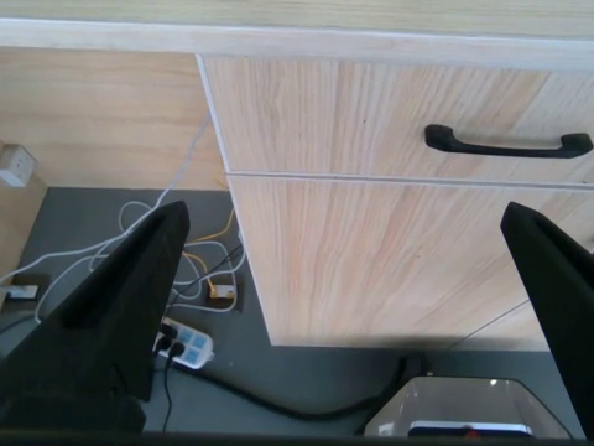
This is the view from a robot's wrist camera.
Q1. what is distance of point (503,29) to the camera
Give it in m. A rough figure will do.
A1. 0.26 meters from the camera.

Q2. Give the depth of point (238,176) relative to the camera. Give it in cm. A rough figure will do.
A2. It's roughly 40 centimeters from the lens.

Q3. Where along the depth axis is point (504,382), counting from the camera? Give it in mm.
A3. 891 millimeters from the camera.

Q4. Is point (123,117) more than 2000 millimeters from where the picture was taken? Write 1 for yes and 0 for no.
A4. 0

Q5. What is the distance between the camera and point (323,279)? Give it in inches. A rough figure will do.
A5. Point (323,279) sits about 25 inches away.

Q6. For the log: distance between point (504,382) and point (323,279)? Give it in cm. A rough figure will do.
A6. Estimated: 56 centimeters.

